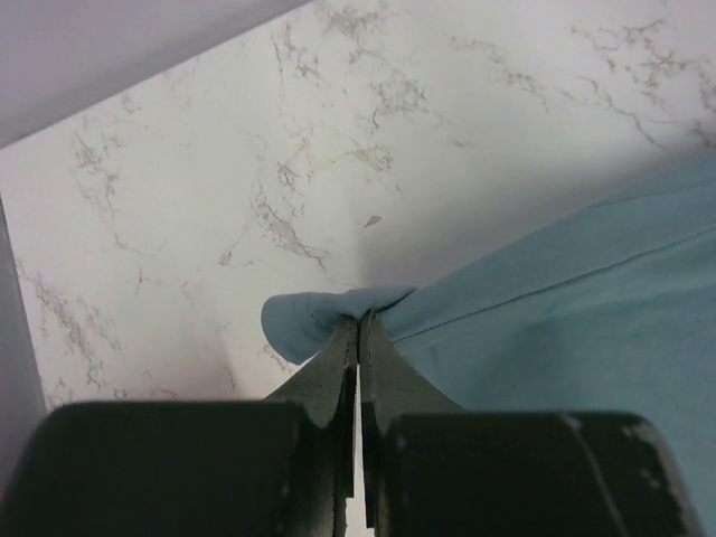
Please report the distance between the lens and the spot at <48, 450>. No need to be exact. Say it as you would aloud. Answer: three centimetres
Is the camera more than 60 centimetres away from the spot at <398, 190>? Answer yes or no. Answer: no
Between the spot at <129, 107> and the spot at <427, 258>, which is further from where the shot was taken? Answer: the spot at <129, 107>
Is the spot at <342, 393> nearer to the camera than the spot at <633, 180>, or the other way round? Answer: the spot at <342, 393>
Calculate the distance from the spot at <633, 180> to the spot at <48, 450>. No need to be exact. Say it as you would aloud. Answer: thirty-one centimetres
camera to the spot at <101, 314> distance pls
No need to be exact. Say it as you would aloud. Answer: thirty-three centimetres
